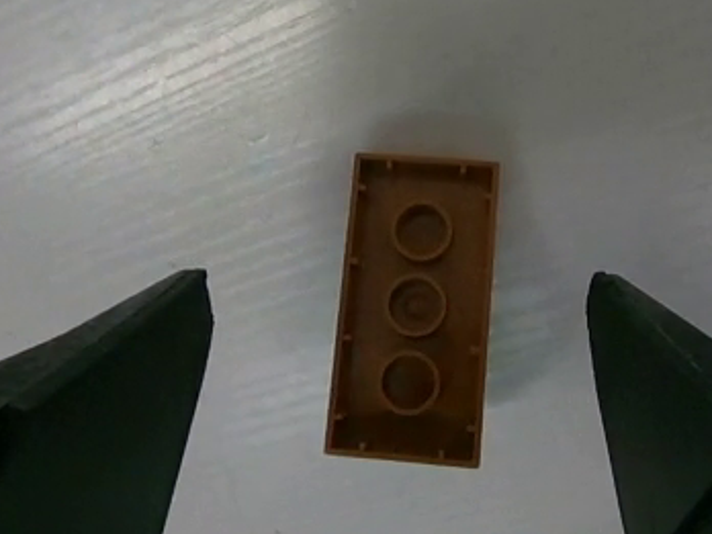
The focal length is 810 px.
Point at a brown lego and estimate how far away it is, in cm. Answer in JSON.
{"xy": [420, 242], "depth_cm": 17.1}
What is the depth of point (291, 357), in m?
0.205
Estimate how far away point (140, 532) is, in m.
0.115
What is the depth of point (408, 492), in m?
0.214
